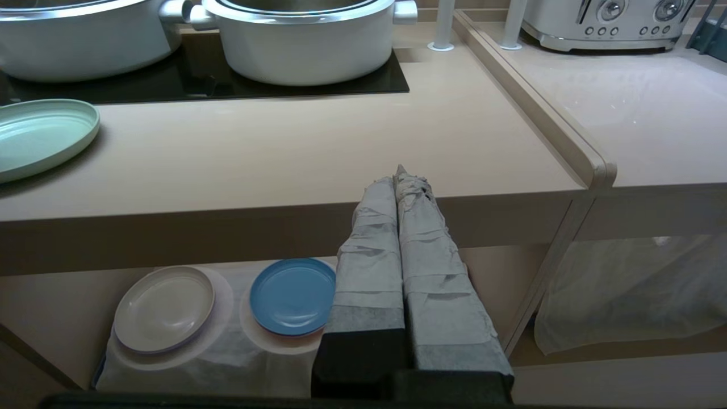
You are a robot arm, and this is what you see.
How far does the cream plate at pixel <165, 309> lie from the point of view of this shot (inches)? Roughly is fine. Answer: 30
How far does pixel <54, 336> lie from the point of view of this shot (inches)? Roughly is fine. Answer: 25
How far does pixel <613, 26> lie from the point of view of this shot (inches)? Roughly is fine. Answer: 27
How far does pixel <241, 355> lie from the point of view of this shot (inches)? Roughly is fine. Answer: 28
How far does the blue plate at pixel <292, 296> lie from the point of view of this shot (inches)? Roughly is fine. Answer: 31
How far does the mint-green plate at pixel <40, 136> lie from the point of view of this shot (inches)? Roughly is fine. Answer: 20
